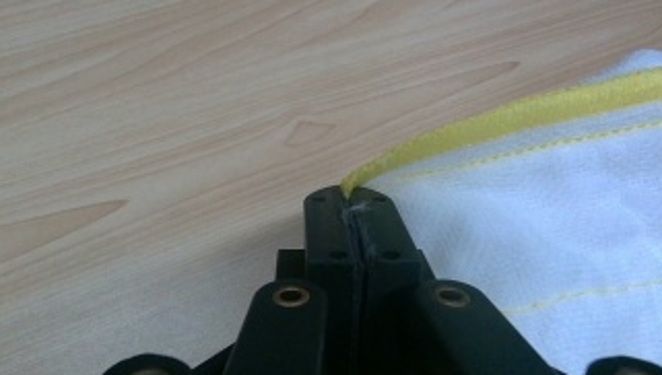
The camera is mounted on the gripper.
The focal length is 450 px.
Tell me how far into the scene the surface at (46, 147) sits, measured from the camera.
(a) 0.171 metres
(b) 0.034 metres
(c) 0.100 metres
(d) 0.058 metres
(a) 0.171 metres
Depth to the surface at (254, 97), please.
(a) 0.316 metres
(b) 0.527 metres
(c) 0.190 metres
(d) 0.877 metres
(c) 0.190 metres
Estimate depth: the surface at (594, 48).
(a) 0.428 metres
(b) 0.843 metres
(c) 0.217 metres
(c) 0.217 metres
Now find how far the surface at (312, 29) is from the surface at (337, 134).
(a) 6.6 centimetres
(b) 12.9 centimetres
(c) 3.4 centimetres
(a) 6.6 centimetres
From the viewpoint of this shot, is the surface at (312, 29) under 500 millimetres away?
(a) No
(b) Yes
(b) Yes
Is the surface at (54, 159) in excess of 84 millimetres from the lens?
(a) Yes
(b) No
(a) Yes
